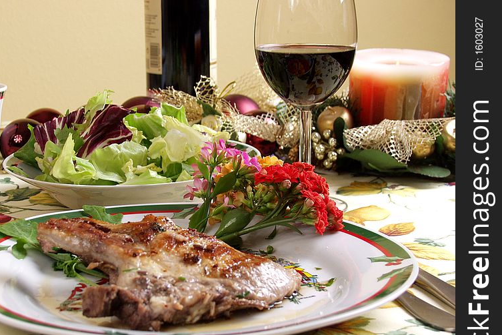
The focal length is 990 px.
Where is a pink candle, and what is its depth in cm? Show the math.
Position in the image: (397, 85)
Edges: (349, 89), (447, 79)
Size in the image = sqrt((447 - 349)**2 + (89 - 79)**2) = 99 px
Actual size ~ 9.1 cm
Depth = focal length * actual size / size in the image = 990 * 9.1 / 99 = 91.0 cm
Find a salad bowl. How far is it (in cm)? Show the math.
Position in the image: (107, 191)
Edges: (9, 173), (259, 155)
Size in the image = sqrt((259 - 9)**2 + (173 - 155)**2) = 251 px
Actual size ~ 19.0 cm
Depth = focal length * actual size / size in the image = 990 * 19.0 / 251 = 74.9 cm
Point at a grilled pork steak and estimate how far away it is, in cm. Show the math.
Position in the image: (165, 271)
Edges: (43, 249), (297, 289)
Size in the image = sqrt((297 - 43)**2 + (289 - 249)**2) = 257 px
Actual size ~ 14.7 cm
Depth = focal length * actual size / size in the image = 990 * 14.7 / 257 = 56.6 cm
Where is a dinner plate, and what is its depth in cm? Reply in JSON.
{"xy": [319, 299], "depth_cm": 58.1}
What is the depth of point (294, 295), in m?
0.586
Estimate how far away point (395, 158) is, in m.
0.876
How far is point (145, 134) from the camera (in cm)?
83.3
